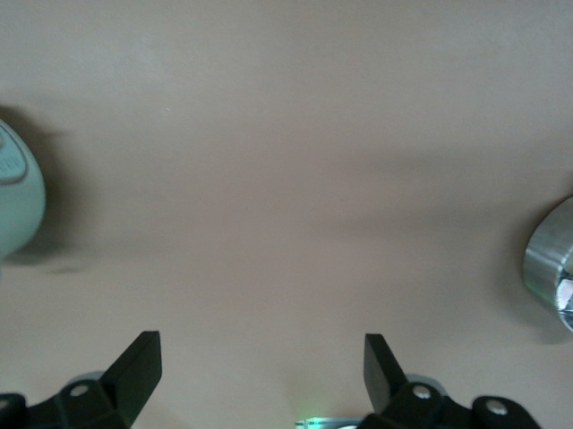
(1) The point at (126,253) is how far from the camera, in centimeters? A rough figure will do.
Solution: Looks like 57cm.
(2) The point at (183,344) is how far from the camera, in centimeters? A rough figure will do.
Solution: Looks like 63cm.
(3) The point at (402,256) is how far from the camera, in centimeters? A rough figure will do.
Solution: Looks like 57cm.
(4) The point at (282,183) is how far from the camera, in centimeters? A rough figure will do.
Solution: Looks like 53cm.
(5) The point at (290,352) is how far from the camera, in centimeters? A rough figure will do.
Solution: Looks like 63cm.
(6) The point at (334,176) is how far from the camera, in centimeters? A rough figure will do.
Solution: Looks like 53cm.
